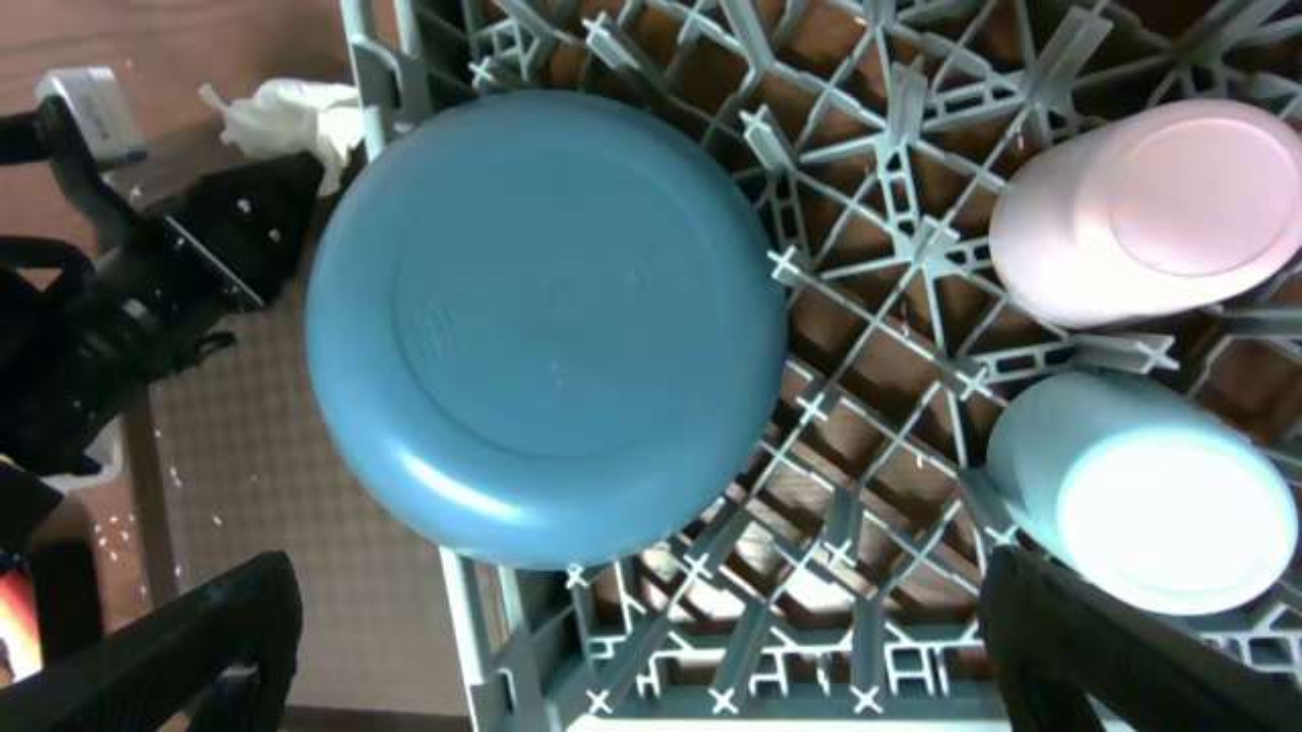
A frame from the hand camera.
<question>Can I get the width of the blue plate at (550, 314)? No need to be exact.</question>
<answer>Approx. 0.18 m</answer>
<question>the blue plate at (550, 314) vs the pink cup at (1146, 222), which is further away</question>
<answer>The blue plate</answer>
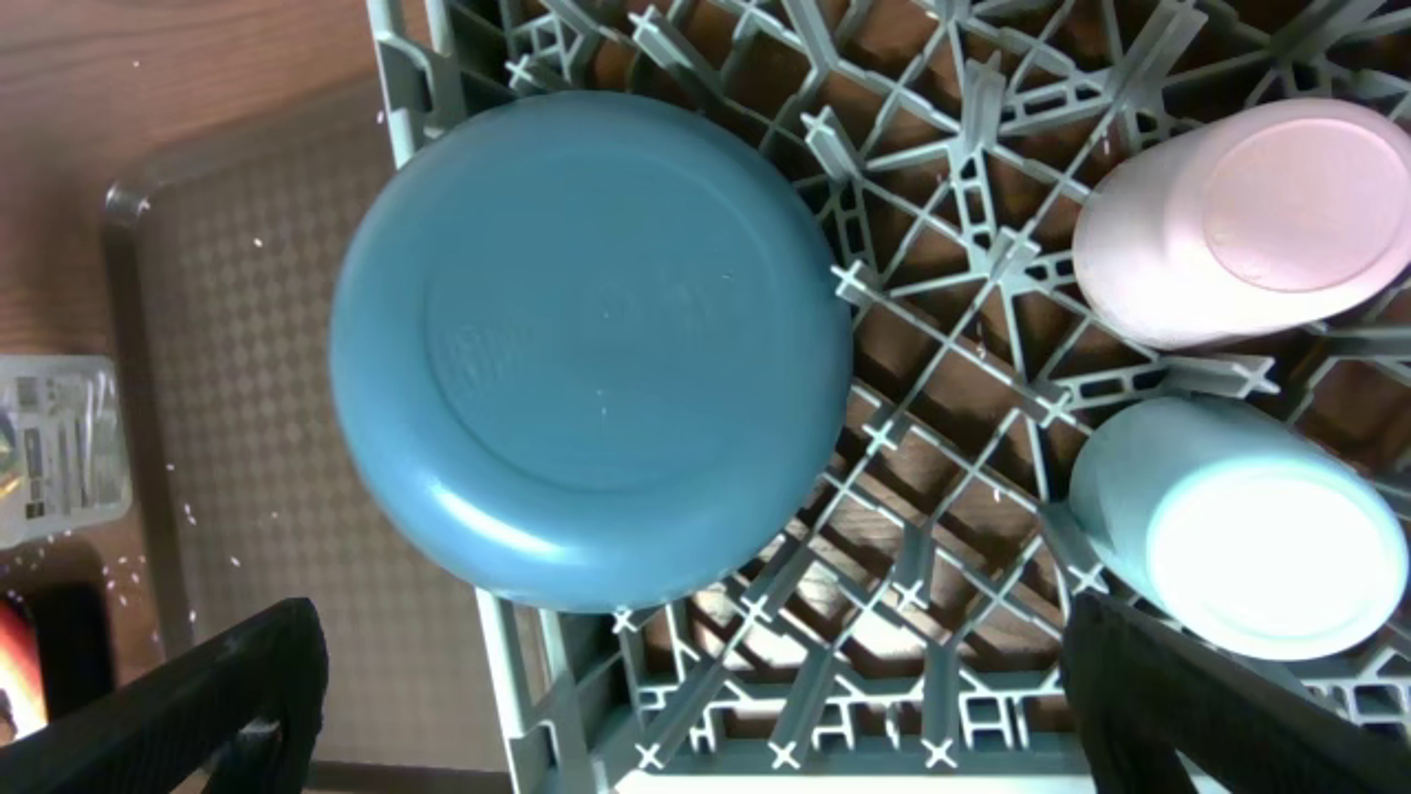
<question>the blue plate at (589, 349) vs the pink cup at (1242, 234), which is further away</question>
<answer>The blue plate</answer>
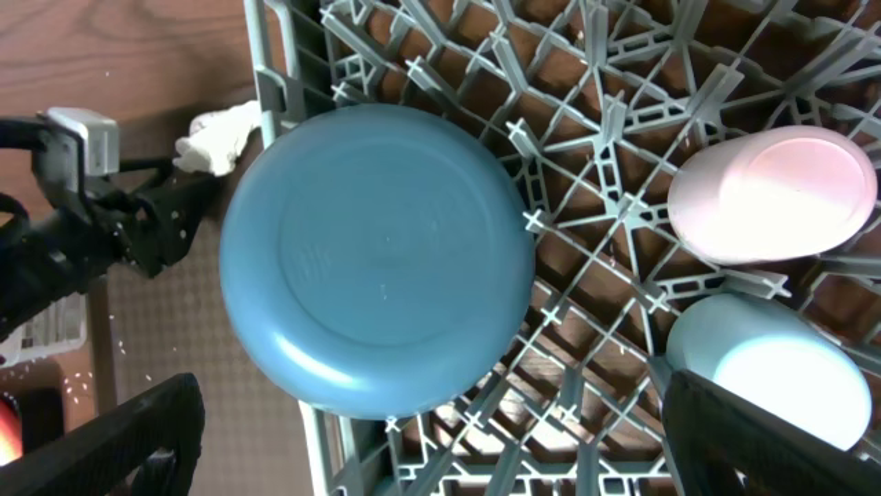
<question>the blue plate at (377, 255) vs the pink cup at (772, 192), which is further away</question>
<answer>The blue plate</answer>
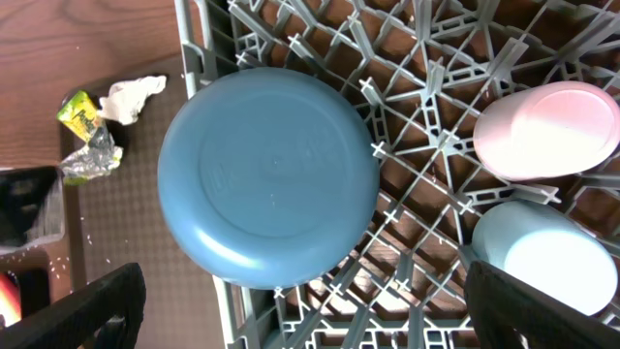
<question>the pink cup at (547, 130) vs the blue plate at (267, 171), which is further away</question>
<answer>The blue plate</answer>
